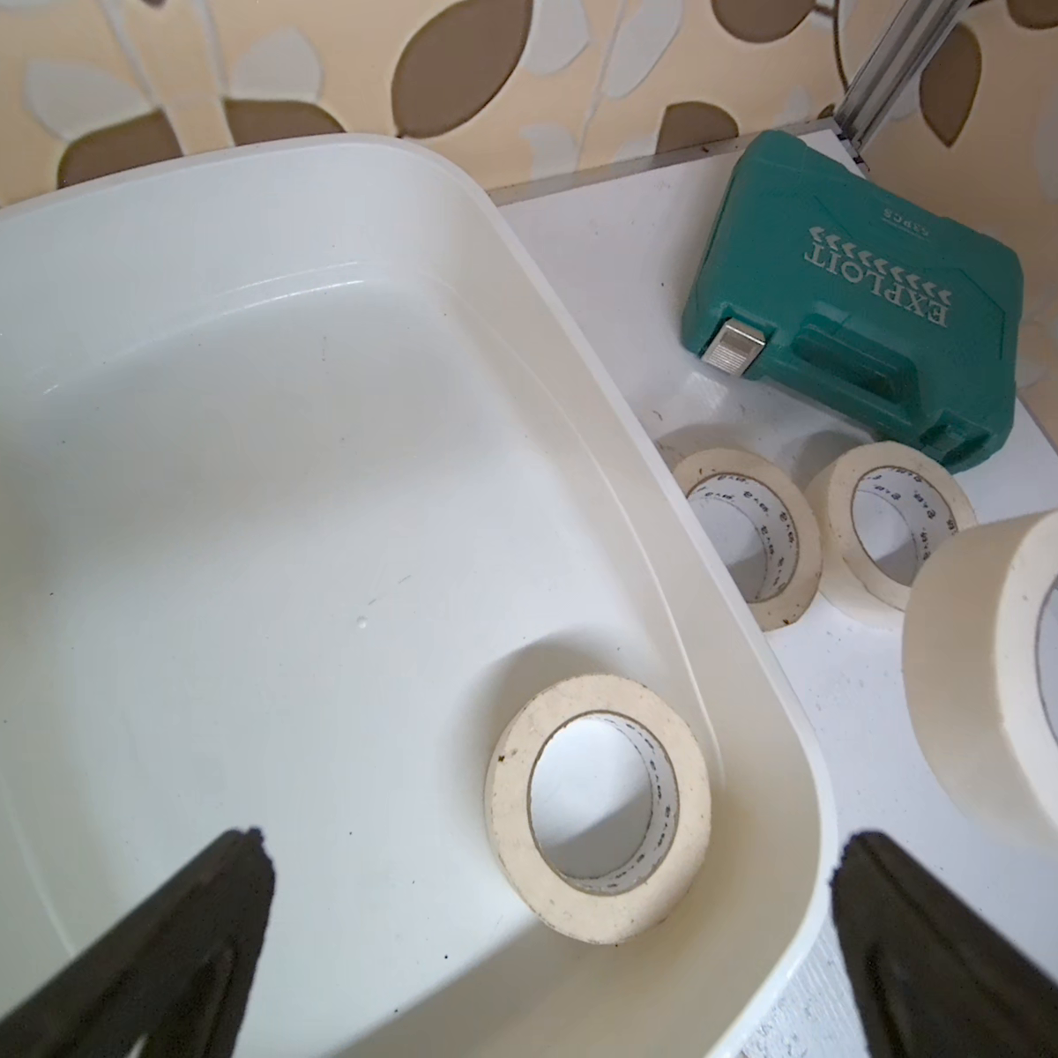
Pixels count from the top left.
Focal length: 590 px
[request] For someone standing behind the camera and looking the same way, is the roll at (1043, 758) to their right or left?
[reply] right
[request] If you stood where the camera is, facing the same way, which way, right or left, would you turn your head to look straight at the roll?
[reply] right
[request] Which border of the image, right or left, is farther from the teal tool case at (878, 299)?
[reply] left
